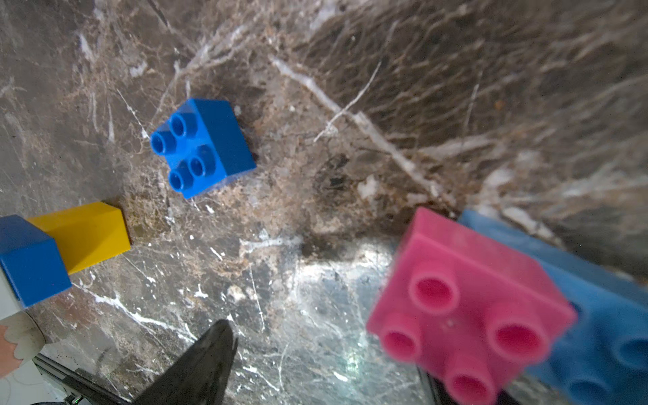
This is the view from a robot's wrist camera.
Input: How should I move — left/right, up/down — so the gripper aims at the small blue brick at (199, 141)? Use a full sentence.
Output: Before approaching the small blue brick at (199, 141), the arm must first move 52 mm left and 67 mm up.
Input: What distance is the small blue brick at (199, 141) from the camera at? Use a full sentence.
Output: The depth at the small blue brick at (199, 141) is 93 mm.
